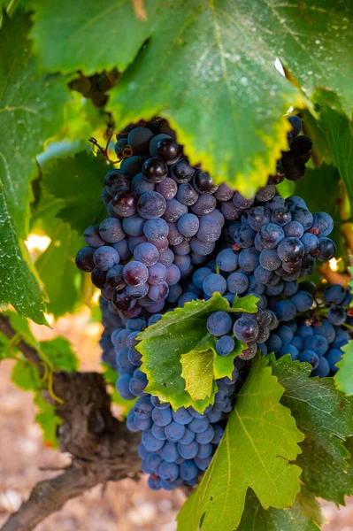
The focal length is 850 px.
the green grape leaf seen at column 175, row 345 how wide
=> 64mm
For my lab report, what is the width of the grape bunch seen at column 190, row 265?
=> 147mm
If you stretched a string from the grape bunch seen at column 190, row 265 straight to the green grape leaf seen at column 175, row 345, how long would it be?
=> 55mm
